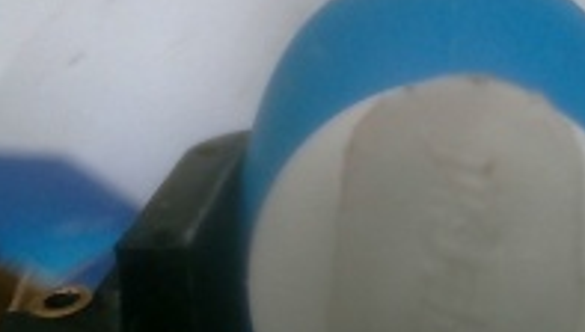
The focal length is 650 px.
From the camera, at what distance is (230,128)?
0.410 metres

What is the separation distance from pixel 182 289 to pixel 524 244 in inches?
1.48

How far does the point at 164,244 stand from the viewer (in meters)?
0.072

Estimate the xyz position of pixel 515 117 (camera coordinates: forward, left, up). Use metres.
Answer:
(0.065, -0.023, 0.005)

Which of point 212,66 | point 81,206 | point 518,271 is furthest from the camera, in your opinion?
point 212,66

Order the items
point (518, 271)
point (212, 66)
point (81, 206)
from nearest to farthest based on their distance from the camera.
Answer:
point (518, 271) < point (81, 206) < point (212, 66)

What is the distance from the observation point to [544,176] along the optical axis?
0.064 metres

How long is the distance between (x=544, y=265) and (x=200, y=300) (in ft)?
0.127

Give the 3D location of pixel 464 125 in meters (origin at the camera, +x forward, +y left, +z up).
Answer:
(0.065, -0.018, 0.004)

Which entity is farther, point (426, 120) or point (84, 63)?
point (84, 63)

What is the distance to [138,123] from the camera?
0.423 metres

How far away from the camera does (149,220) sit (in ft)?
0.255

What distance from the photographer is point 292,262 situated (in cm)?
7.0

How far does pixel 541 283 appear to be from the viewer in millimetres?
65

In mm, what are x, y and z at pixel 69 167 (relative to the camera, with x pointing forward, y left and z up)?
(416, 137, -1)

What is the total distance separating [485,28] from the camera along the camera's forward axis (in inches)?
2.96

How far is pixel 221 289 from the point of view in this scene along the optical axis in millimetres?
84

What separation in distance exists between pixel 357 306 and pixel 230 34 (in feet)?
1.176

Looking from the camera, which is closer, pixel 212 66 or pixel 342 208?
pixel 342 208

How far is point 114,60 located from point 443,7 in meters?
0.374

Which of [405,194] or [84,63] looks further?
[84,63]
